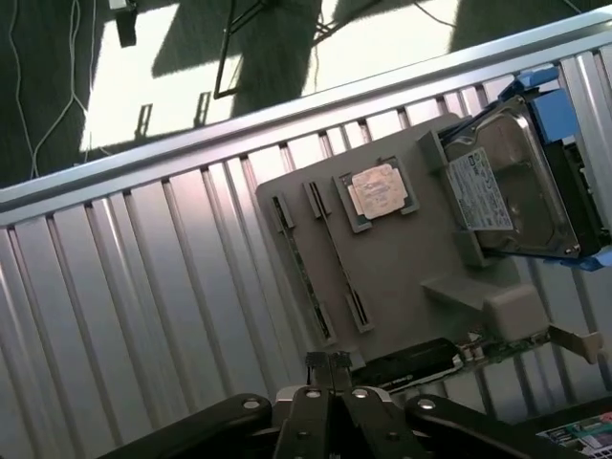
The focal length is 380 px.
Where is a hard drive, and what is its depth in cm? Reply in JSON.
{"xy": [517, 185], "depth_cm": 23.8}
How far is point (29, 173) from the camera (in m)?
1.199
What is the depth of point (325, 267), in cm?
35.6
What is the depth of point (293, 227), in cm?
35.4
